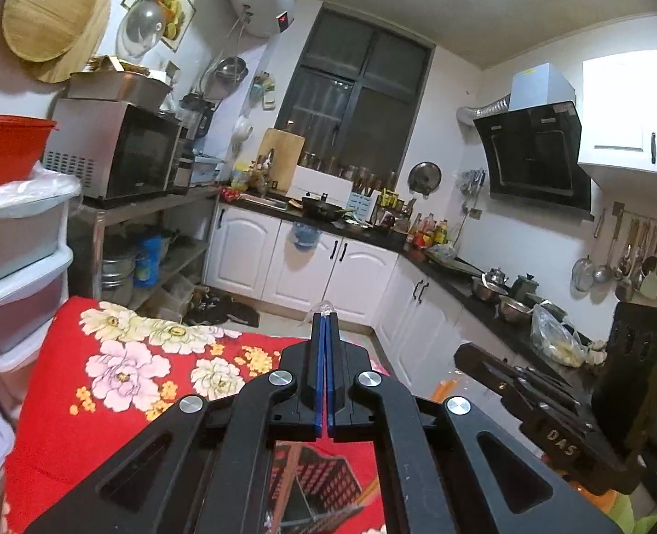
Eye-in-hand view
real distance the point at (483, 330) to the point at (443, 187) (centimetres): 169
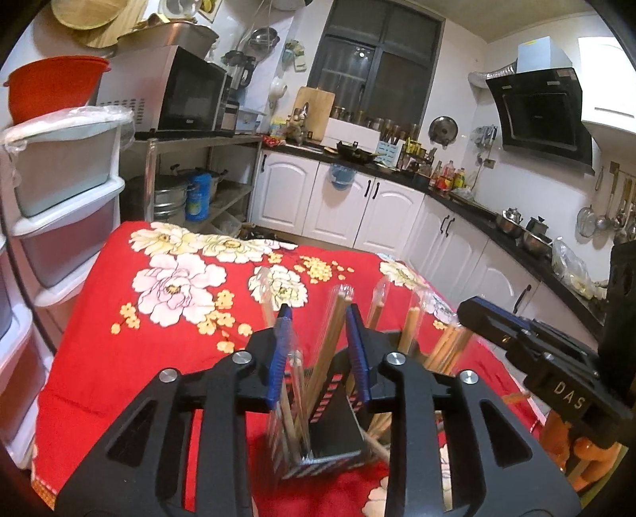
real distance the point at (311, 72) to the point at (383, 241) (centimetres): 166
